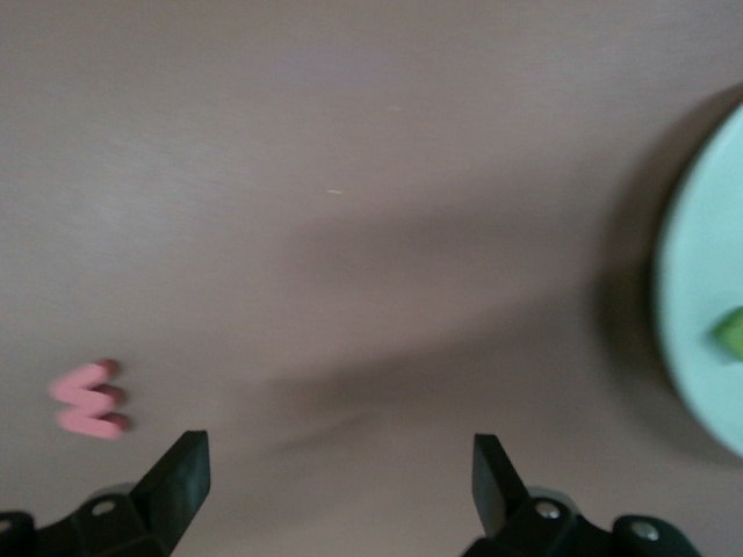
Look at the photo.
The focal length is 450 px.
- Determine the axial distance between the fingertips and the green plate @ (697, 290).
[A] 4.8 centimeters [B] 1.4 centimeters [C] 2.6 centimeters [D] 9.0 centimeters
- [A] 4.8 centimeters
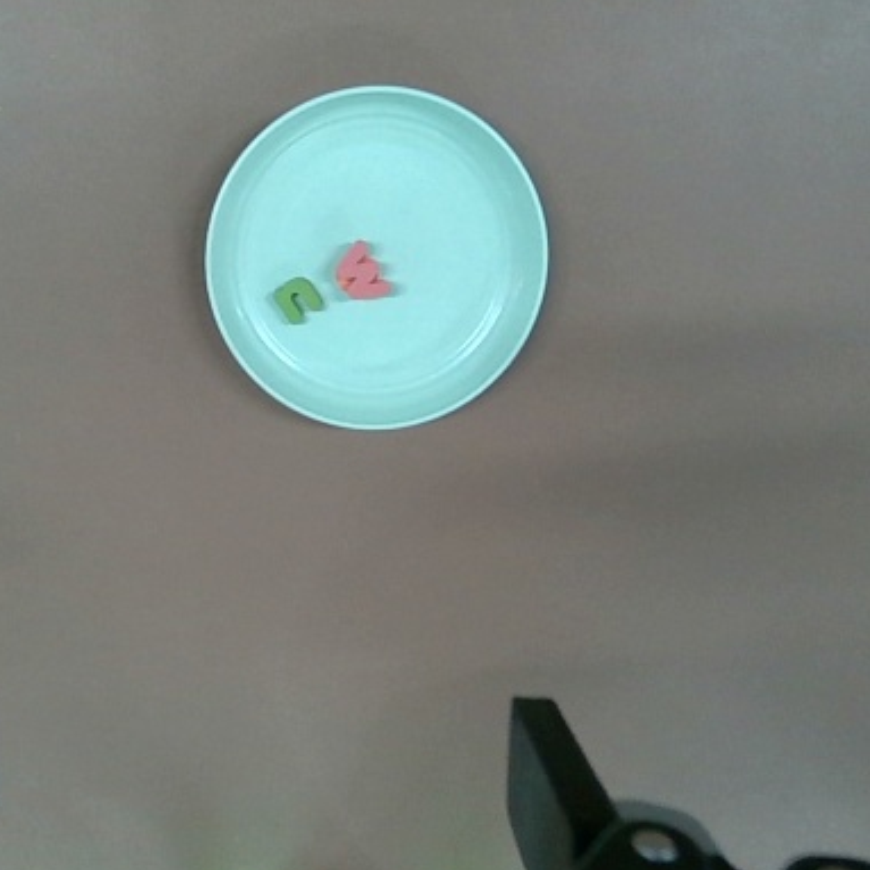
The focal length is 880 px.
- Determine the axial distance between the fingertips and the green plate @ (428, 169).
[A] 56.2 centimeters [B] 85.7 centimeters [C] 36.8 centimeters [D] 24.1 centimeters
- [C] 36.8 centimeters
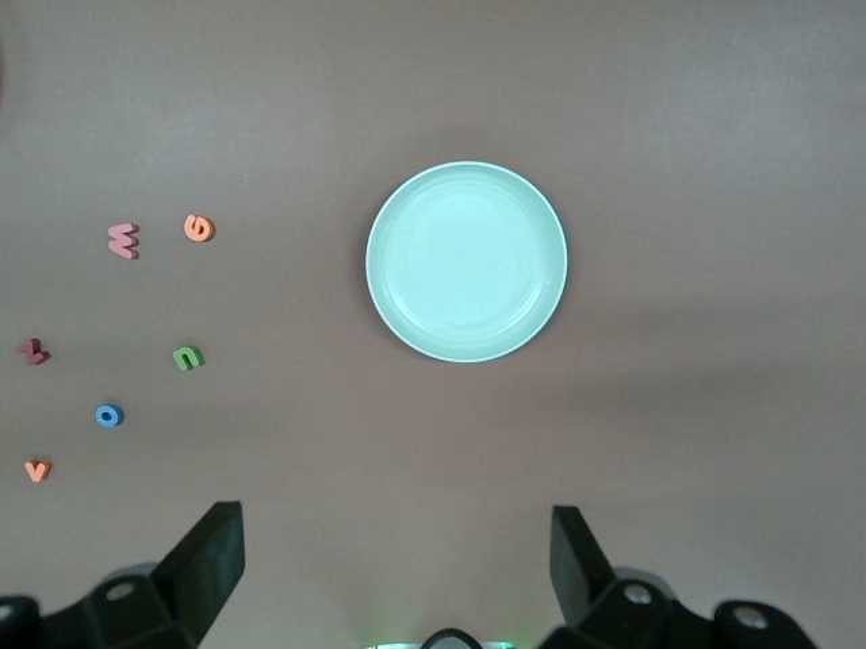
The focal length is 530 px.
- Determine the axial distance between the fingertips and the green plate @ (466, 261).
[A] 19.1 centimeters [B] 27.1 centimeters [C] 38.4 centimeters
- [C] 38.4 centimeters
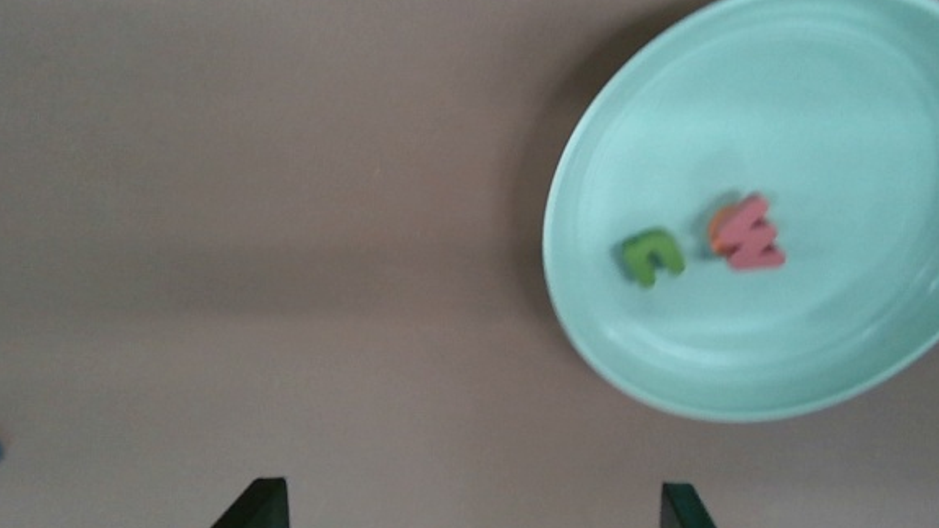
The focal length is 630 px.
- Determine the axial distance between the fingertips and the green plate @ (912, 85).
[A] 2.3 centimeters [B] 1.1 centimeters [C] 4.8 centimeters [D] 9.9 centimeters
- [D] 9.9 centimeters
